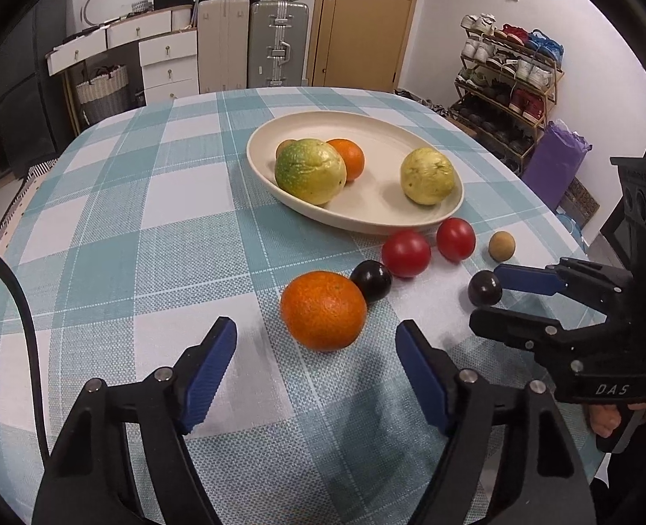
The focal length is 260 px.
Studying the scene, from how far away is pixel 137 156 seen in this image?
22.6 centimetres

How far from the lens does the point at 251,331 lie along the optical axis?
13.2 cm

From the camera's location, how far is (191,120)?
29.0 centimetres

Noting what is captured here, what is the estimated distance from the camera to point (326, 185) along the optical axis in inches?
6.64

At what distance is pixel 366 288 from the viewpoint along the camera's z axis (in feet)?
0.453

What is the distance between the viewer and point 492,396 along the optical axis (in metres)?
0.059

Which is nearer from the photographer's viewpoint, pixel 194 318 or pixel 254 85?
pixel 194 318

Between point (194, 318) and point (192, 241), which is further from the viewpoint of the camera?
point (192, 241)

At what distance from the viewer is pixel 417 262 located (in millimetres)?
151

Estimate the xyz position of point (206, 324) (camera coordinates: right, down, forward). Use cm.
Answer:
(-6.2, 3.4, 13.0)

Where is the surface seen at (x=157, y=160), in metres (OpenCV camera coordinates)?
(-0.173, -0.105, 0.222)

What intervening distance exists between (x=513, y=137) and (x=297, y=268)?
6.121ft

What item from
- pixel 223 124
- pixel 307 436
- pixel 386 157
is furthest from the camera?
pixel 223 124

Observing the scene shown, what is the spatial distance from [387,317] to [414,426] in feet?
0.213

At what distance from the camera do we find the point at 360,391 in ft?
0.391

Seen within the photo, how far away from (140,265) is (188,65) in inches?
66.84

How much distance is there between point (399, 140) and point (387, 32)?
9.010 feet
